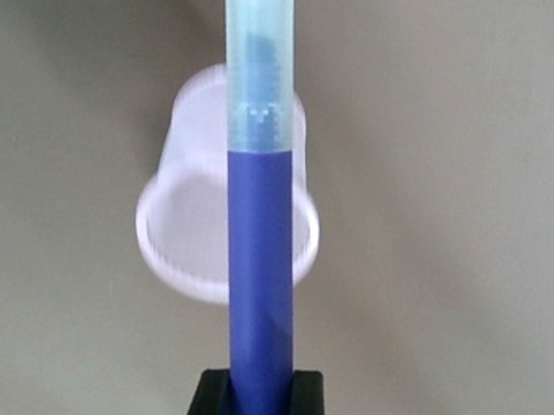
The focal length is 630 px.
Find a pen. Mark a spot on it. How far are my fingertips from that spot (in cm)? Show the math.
Where the fingertips would meet: pixel (259, 408), depth ≈ 16.4 cm
Pen: pixel (259, 18), depth ≈ 13.6 cm
Forward = object depth - fingertip depth = 13.6 - 16.4 = -2.8 cm
Right of the fingertips ≈ 0.2 cm
Down from the fingertips ≈ -9.5 cm
Total distance = √(forward² + right² + down²) = √((-2.8)² + 0.2² + (-9.5)²) = 9.9 cm
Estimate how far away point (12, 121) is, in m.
0.382
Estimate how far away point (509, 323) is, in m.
0.502
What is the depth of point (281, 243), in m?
0.144
